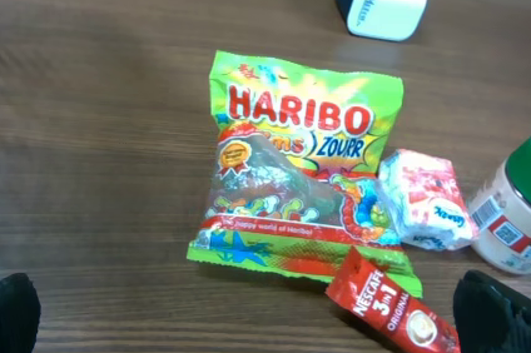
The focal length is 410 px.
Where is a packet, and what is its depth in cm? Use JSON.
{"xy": [363, 289], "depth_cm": 22.7}
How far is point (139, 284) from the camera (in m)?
0.229
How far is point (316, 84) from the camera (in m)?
0.301
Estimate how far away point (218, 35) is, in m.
0.420
